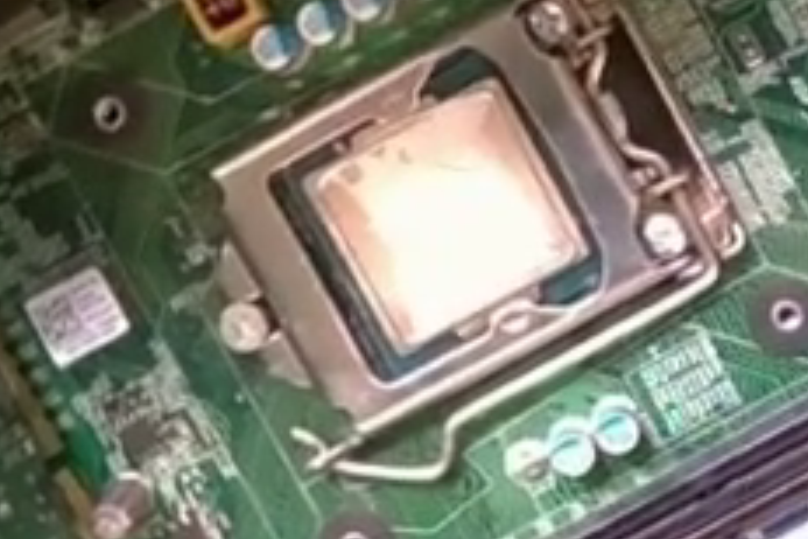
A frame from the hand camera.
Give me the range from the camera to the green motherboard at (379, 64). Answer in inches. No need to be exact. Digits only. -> 8
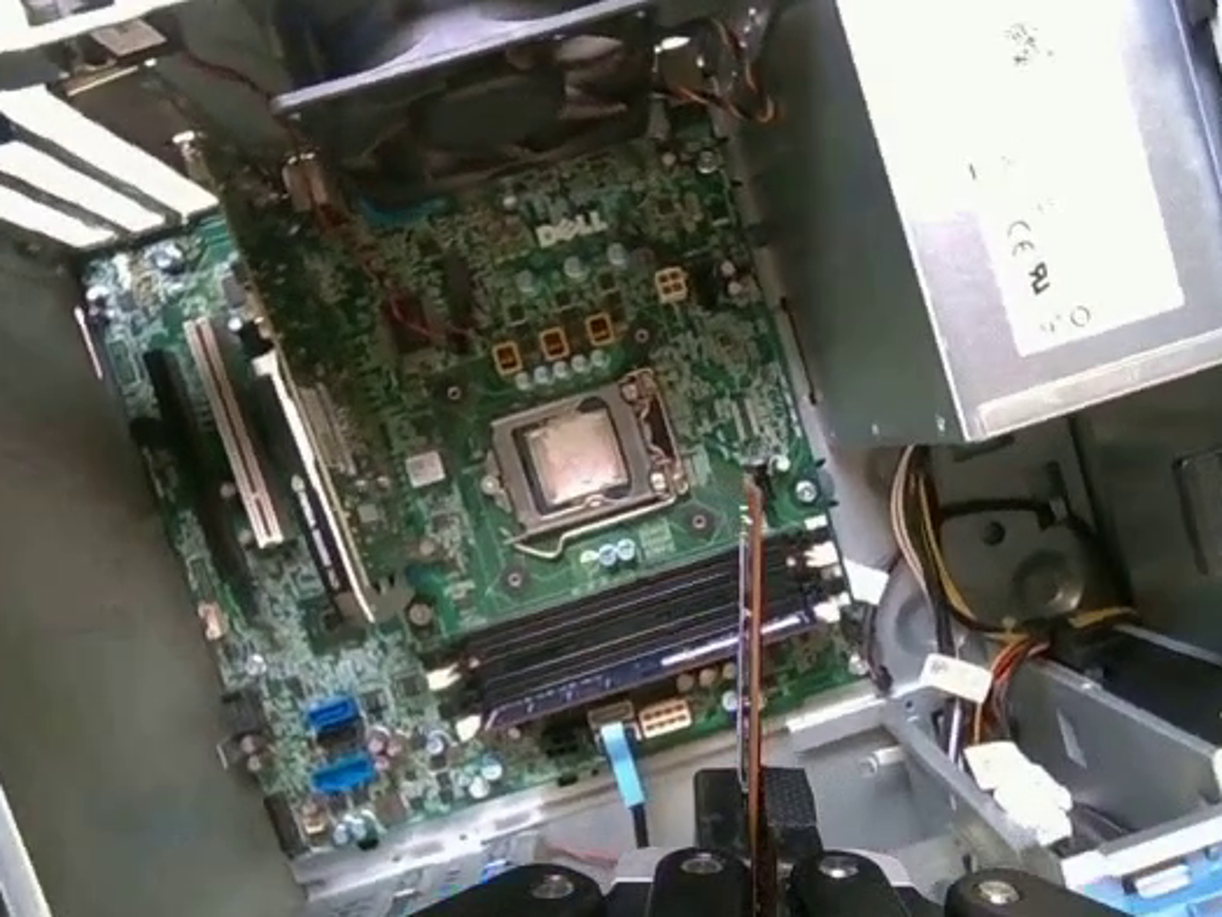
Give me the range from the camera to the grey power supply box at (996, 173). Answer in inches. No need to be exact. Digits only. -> 8
